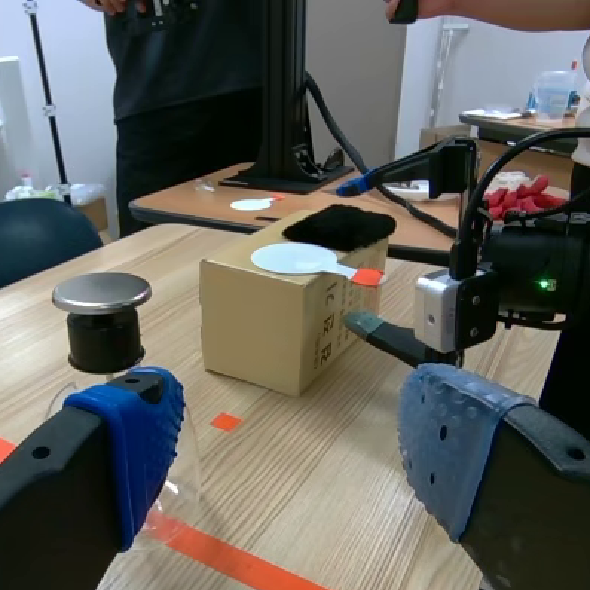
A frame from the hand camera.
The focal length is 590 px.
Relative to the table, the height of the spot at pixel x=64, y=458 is 206mm.
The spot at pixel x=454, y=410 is 200mm above the table.
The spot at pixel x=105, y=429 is 202mm above the table.
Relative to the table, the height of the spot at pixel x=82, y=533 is 190mm.
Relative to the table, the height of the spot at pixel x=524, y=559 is 188mm.
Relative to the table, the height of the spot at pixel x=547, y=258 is 132mm.
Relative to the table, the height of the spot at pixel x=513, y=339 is 0mm.
